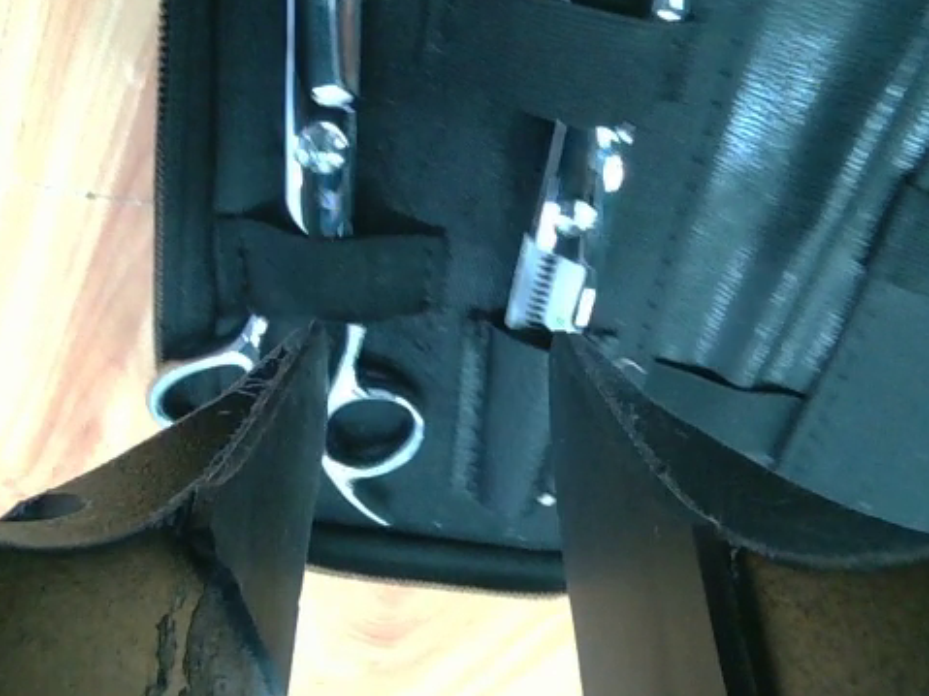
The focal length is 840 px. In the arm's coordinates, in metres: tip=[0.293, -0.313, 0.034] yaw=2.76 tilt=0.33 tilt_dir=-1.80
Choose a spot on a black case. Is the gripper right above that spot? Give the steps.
Black case: pixel (926, 295)
Going straight down, the gripper lands at: (443, 310)
Error right in the picture ≈ 0.087 m
Error up in the picture ≈ 0.010 m
Picture right, in the arm's axes = (cos(yaw), sin(yaw)) = (cos(2.76), sin(2.76)) = (-0.928, 0.372)
Picture up, in the arm's axes = (-sin(yaw), cos(yaw)) = (-0.372, -0.928)
Move = error right · picture right + error up · picture up = 0.087 · (-0.928, 0.372) + 0.010 · (-0.372, -0.928) = (-0.084, 0.023) m
New position = tip + move = (0.293, -0.313) + (-0.084, 0.023) = (0.209, -0.290) m
Distance to move = √((-0.084)² + 0.023²) = 0.087 m
Lined up (within 0.02 m)? 0.087 ≥ 0.02, so no
